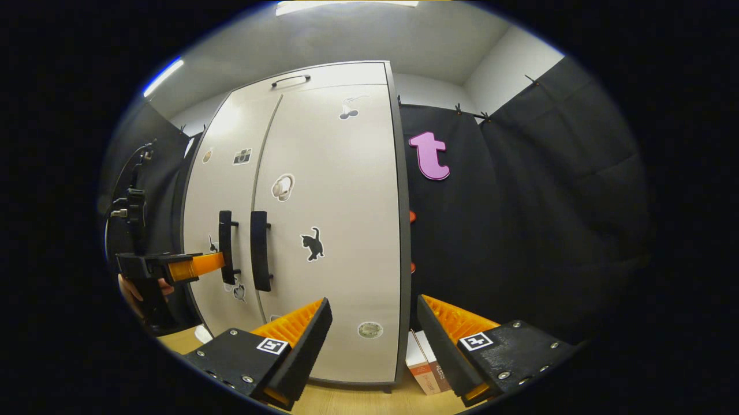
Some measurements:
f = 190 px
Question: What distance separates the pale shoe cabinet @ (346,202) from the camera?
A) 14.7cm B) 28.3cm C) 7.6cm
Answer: B)

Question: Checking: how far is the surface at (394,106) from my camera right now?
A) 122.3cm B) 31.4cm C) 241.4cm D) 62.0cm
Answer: B)

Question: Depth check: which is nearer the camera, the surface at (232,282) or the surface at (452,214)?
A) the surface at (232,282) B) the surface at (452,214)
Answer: A)

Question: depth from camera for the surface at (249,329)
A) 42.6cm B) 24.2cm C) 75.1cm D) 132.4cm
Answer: B)

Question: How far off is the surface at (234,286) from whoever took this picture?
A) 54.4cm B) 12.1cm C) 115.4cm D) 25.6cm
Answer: D)

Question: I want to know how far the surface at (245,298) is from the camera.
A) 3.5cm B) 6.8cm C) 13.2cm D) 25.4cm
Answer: D)

